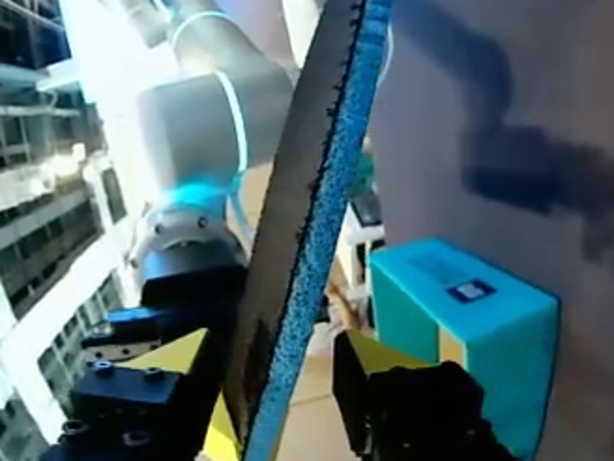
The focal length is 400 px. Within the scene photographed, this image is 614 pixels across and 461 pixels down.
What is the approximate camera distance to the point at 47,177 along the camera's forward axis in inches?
196.94

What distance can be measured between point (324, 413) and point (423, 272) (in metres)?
1.963

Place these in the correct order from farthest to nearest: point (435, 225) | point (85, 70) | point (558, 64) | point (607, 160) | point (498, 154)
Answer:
1. point (85, 70)
2. point (435, 225)
3. point (498, 154)
4. point (558, 64)
5. point (607, 160)

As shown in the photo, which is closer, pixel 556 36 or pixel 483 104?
pixel 556 36

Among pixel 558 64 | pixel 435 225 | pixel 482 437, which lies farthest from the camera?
pixel 435 225

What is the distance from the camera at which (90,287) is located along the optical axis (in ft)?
17.643

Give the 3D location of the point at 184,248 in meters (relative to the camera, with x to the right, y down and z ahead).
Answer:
(-0.083, 0.013, 0.260)

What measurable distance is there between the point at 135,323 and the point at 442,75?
1.809 feet

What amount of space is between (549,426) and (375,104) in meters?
0.752

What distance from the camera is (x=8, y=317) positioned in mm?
3772

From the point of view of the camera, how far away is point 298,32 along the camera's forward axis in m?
1.631

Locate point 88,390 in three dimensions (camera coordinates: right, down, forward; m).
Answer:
(-0.047, 0.037, 0.073)

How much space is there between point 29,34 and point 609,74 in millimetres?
6964

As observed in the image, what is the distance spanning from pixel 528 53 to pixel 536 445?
53.3 cm

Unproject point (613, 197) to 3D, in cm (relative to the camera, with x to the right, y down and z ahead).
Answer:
(29.2, -2.0, 29.3)

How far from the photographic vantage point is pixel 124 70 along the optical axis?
64.19 inches

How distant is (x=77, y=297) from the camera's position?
5.019 m

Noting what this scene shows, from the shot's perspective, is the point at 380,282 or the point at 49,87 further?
the point at 49,87

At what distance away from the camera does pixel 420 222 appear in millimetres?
793

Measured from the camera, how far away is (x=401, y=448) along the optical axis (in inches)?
2.78

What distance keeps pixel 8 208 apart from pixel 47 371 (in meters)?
2.371

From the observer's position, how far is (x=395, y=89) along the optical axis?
0.743m

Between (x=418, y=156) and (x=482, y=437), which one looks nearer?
(x=482, y=437)
